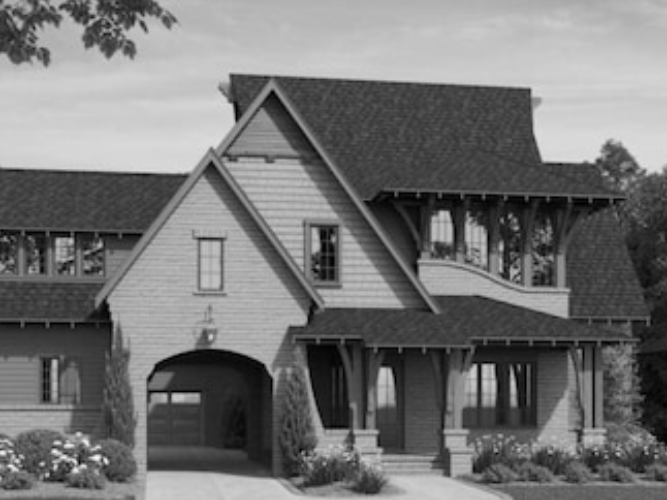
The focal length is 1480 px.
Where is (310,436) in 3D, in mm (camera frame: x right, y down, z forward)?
(-509, 4195, 33194)

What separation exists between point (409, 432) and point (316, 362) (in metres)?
3.16

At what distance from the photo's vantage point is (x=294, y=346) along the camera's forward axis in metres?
34.8

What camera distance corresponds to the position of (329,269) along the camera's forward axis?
3691 centimetres

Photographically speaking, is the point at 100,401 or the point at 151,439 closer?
the point at 100,401

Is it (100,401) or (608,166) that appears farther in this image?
(608,166)

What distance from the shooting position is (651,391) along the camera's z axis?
189ft

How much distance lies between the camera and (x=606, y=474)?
105 ft

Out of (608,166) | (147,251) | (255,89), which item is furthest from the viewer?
(608,166)

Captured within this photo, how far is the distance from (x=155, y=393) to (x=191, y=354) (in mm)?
12529

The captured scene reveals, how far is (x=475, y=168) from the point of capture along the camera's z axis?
3965 cm

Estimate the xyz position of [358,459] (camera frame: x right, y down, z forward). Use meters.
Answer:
(0.50, 4.24, 29.90)

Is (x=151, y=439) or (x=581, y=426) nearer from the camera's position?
(x=581, y=426)

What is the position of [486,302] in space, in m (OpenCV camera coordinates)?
(3.94, 1.36, 38.12)

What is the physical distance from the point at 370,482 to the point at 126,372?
8.30 m

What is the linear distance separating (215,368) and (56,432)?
14696mm

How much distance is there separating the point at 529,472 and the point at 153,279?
9.82 meters

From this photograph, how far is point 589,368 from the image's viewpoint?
128 feet

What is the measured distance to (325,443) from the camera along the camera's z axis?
34.9 m

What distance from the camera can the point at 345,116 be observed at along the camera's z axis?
43186 mm

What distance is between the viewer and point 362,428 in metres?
35.2

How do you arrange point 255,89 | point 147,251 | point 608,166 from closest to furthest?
1. point 147,251
2. point 255,89
3. point 608,166

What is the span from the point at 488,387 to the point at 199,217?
921 cm
